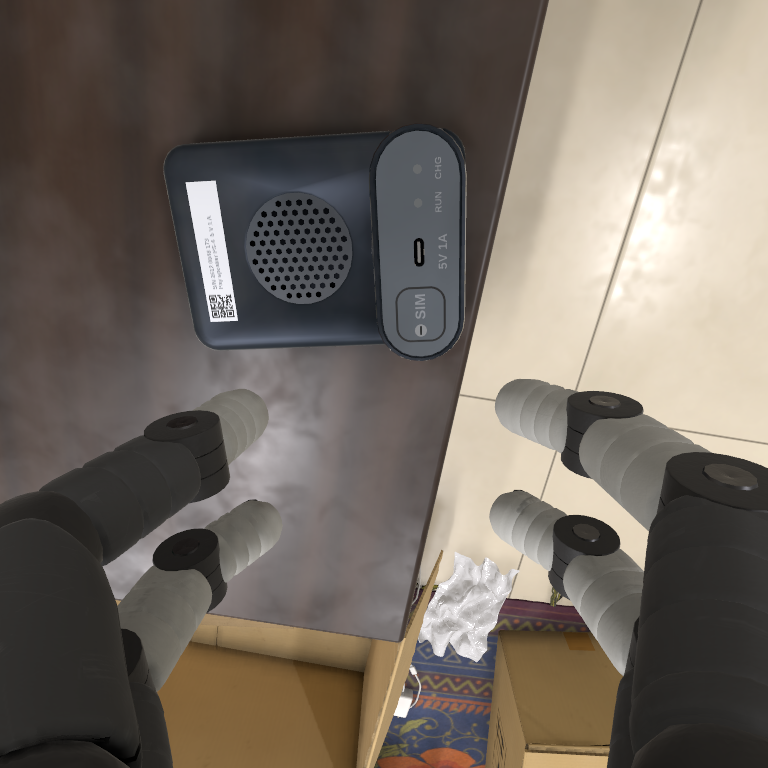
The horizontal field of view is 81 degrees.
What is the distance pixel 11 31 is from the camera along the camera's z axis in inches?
7.84

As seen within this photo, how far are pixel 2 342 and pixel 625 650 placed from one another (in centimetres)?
31.5

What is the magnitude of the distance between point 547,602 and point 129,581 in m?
0.809

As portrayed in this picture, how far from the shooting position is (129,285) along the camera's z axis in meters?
0.235

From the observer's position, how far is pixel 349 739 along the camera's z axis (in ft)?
2.689

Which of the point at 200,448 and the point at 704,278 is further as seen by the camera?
the point at 704,278

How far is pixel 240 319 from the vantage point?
21.7 cm

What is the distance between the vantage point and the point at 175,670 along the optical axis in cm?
87.5

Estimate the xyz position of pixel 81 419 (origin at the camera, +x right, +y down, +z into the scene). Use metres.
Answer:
(-0.178, 0.021, 0.263)

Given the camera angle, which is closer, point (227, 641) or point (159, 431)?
point (159, 431)

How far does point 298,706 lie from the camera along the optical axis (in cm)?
85.6

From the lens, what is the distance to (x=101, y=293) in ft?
0.779

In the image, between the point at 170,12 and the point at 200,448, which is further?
the point at 170,12

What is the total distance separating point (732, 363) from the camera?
70.2cm

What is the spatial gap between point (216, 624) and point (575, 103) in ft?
3.583

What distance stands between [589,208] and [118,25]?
1.987 feet

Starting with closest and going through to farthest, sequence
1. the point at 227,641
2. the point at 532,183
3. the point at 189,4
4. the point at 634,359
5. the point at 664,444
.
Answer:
the point at 664,444, the point at 189,4, the point at 532,183, the point at 634,359, the point at 227,641

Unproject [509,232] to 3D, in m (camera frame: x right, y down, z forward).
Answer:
(0.182, -0.220, 0.650)

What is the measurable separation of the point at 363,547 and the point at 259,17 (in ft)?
0.923

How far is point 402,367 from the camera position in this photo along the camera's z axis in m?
0.244

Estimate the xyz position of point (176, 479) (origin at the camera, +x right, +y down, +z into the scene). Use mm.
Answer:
(-42, 19, 91)

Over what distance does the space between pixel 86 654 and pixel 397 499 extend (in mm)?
231

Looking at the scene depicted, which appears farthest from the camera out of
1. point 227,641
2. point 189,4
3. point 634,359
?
point 227,641
